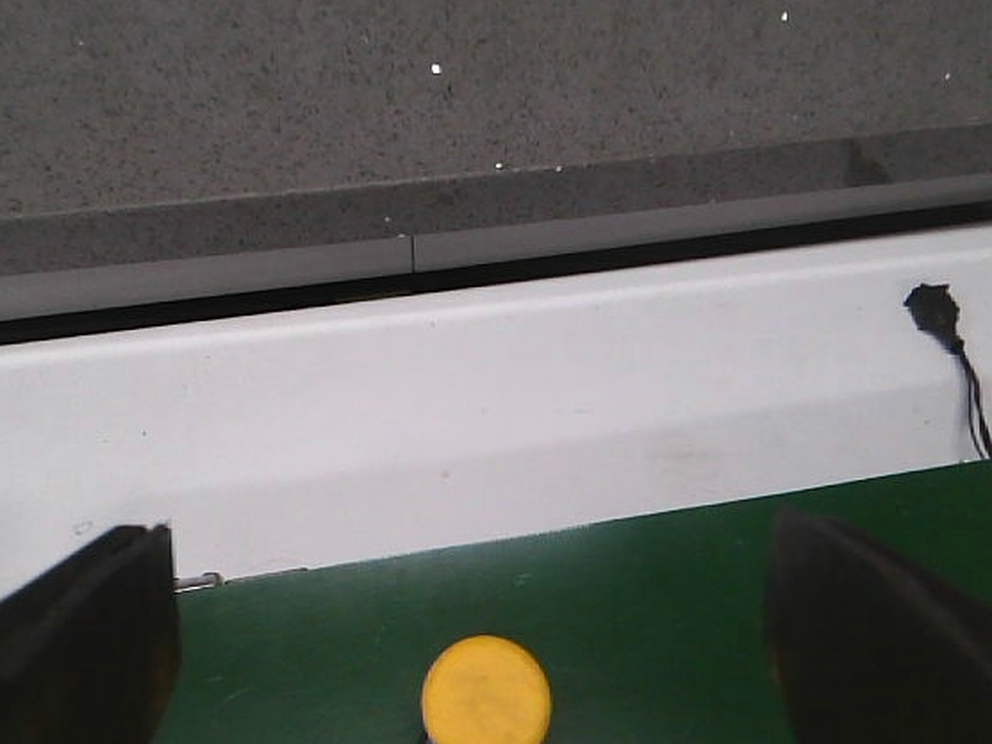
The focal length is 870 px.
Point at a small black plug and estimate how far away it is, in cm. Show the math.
Pixel: (934, 309)
Opposite edges: (920, 286), (960, 350)
Apparent size = sqrt((960 - 920)^2 + (350 - 286)^2) = 75 px
Actual size ≈ 4.1 cm
Depth = focal length * actual size / apparent size = 870 * 4.1 / 75 = 47.6 cm
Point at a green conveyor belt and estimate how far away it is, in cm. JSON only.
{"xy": [291, 727], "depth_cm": 31.8}
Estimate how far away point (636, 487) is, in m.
0.442
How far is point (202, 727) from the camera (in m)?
0.318
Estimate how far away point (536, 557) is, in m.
0.352
